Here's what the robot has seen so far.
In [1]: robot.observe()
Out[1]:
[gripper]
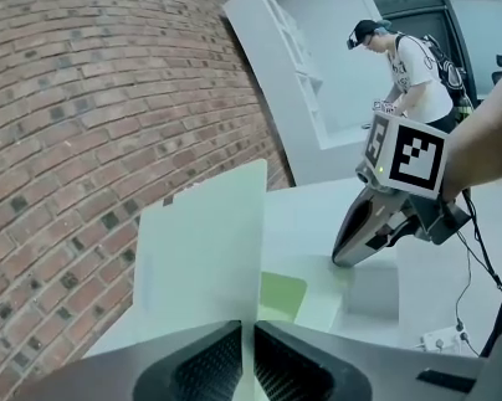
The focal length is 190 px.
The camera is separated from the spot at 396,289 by 21.8cm.
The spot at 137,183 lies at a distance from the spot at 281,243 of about 47.6cm.
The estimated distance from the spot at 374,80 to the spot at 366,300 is 232.8cm.
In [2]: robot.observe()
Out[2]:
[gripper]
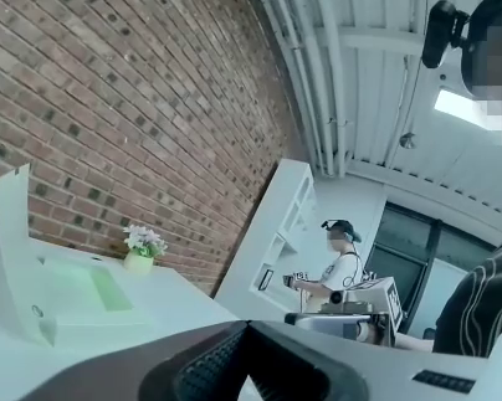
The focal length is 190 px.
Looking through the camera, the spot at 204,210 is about 116.0cm away.
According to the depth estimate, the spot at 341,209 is 251.9cm from the camera.
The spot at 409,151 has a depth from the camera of 193.5cm.
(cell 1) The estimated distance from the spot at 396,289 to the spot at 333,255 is 11.7cm.
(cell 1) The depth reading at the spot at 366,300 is 22.9cm.
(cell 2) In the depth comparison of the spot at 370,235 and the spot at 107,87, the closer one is the spot at 107,87.
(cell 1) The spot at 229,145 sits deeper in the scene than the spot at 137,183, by 38.5cm.
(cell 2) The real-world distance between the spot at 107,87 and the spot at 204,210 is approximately 81.7cm.
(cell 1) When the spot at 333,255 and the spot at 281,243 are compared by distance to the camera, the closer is the spot at 333,255.
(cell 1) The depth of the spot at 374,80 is 166.1cm.
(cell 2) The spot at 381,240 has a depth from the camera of 238.0cm.
